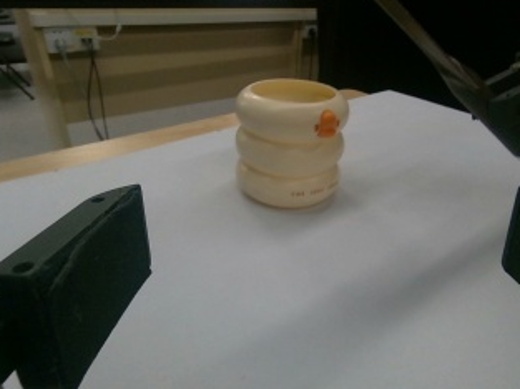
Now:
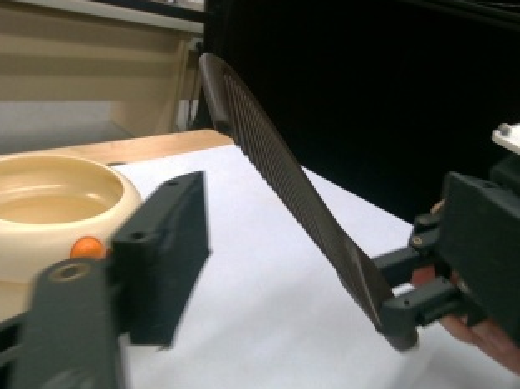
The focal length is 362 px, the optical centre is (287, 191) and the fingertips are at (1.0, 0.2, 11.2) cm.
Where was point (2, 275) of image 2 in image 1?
[280, 133]
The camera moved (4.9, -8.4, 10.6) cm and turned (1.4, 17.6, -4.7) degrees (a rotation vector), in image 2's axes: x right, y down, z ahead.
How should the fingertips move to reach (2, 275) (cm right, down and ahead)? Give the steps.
Match in image 1: (280, 133)
Lens distortion: small
Corrected for the turn = (280, 133) rotated by (-1.4, -17.6, 4.7) degrees = (170, 134)
Parallax in x = 170 - 2 = 168 px
Pixels from centre = 170 - 287 = -117 px
Depth = (focal length * move right - pixels from centre * move ahead) / parallax = (362 * 4.9 - (-117) * 10.6) / 168 = (1773.8 - (-1240.2)) / 168 = 3014 / 168 = 17.9 cm
Right of the camera ~ -14.3 cm
Down from the camera ~ 4.2 cm
Offset = (right, down, depth) - fingertips = (-14.3, 4.2, 17.9) - (1.0, 0.2, 11.2) = (-15.3, 4.0, 6.7) cm
Between the fingers? no
